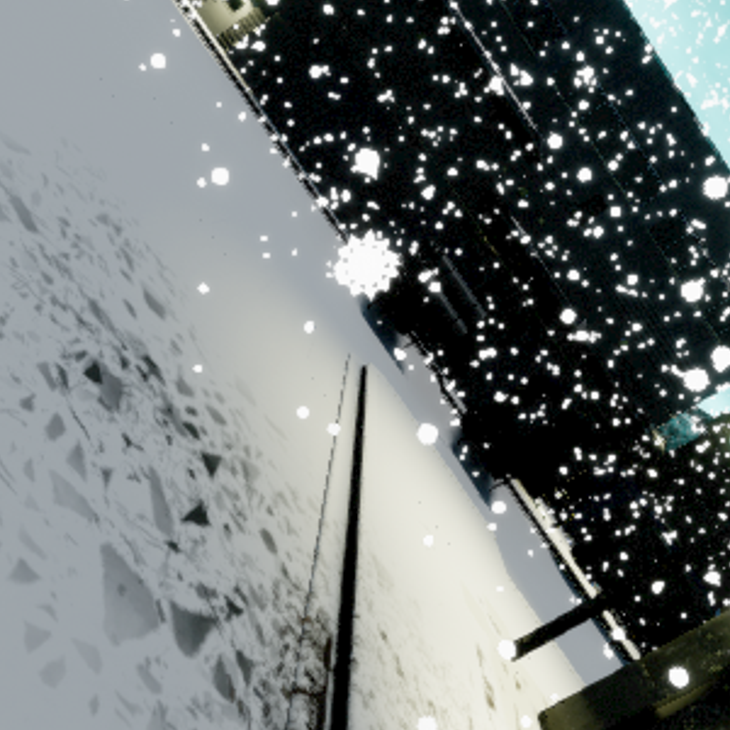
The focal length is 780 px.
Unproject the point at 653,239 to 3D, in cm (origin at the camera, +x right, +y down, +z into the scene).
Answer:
(1257, -568, 3509)

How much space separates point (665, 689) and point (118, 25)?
15.5m

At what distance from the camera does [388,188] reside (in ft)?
114

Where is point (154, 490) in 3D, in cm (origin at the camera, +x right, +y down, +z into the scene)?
(-161, 93, 585)

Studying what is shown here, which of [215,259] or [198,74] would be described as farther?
[198,74]

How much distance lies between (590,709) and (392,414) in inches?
260

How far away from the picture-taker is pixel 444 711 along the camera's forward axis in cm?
815

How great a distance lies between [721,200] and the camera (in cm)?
3466

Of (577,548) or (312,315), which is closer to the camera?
(312,315)

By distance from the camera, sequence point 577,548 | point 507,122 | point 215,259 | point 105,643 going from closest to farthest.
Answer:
point 105,643
point 215,259
point 507,122
point 577,548

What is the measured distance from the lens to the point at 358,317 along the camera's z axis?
900 inches

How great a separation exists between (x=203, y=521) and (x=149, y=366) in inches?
64.5

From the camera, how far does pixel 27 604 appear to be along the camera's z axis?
395 cm

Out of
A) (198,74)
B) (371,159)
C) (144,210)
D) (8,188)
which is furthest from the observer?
(198,74)

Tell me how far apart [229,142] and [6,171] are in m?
14.4

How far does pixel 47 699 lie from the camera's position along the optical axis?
373 centimetres

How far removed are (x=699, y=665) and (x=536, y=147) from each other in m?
26.1

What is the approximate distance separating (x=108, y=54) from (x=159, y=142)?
2072 mm

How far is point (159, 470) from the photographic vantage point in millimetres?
6125

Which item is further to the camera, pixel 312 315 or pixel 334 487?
pixel 312 315

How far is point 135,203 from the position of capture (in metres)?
9.58

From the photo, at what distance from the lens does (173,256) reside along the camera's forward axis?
9.77 m

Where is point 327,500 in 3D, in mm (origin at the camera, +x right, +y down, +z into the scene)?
(-489, 1580, 9451)
